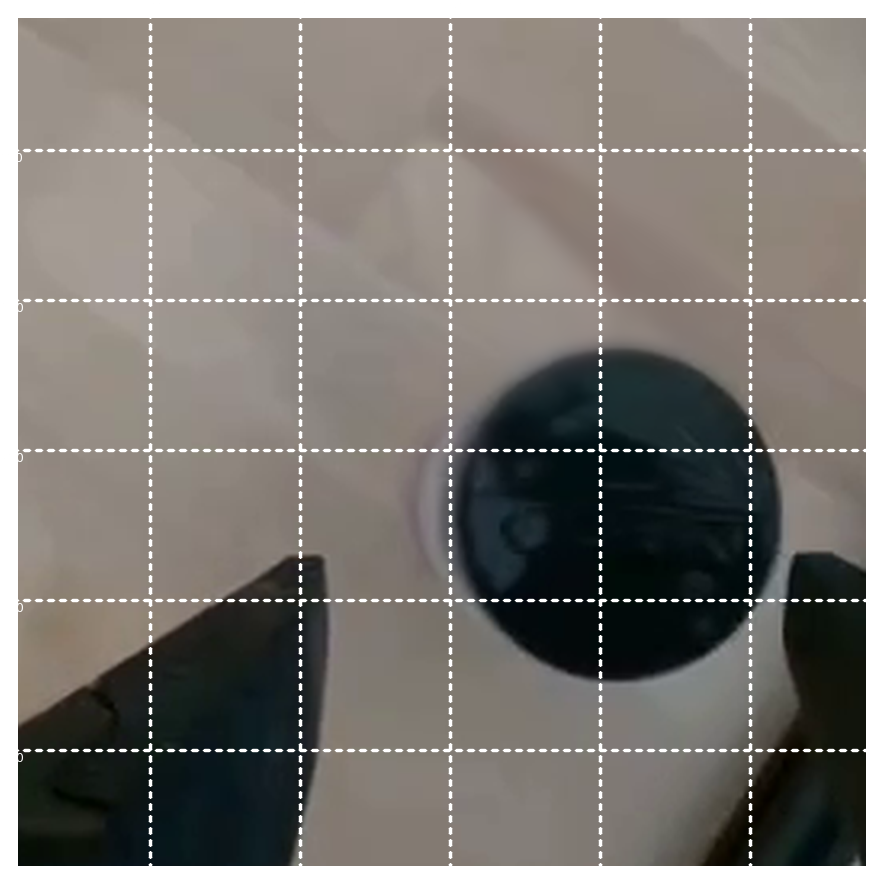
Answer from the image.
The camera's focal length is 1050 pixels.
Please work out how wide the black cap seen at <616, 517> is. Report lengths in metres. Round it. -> 0.04
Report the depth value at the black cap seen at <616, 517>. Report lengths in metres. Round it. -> 0.14
